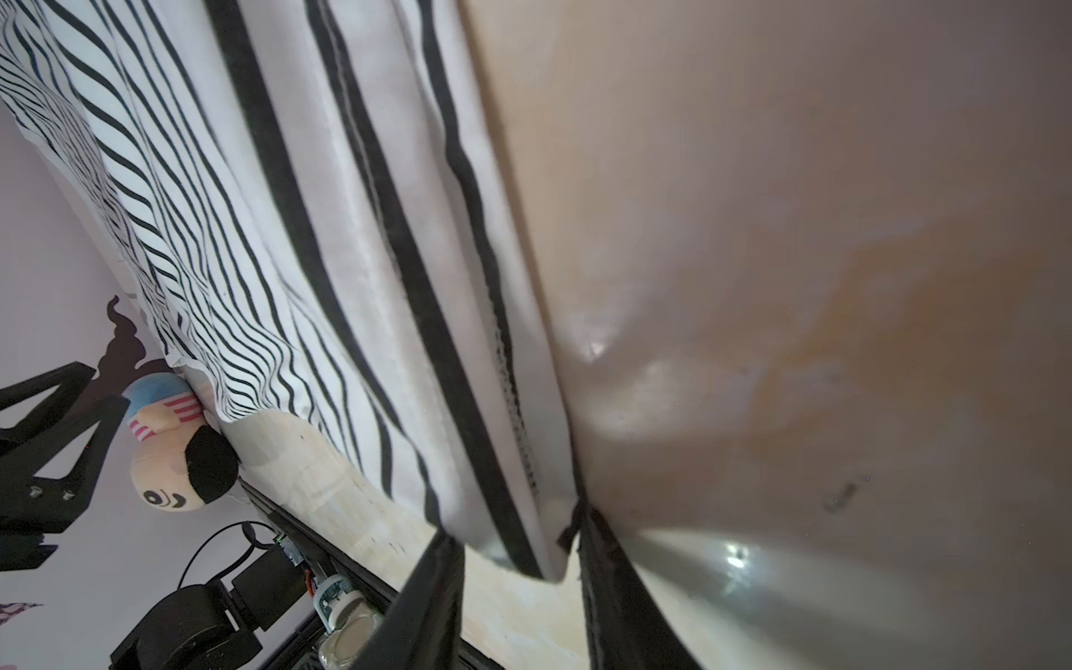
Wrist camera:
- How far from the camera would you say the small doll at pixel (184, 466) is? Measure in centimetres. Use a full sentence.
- Along the camera's viewing axis, the small doll at pixel (184, 466) is 45.2 cm out.
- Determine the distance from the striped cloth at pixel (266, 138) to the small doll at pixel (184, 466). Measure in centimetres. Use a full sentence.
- The distance separating the striped cloth at pixel (266, 138) and the small doll at pixel (184, 466) is roughly 56.6 cm.
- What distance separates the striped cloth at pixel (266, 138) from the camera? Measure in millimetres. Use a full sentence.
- The estimated depth of the striped cloth at pixel (266, 138) from the camera is 64 mm.
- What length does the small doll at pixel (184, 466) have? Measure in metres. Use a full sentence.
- The estimate for the length of the small doll at pixel (184, 466) is 0.170 m.
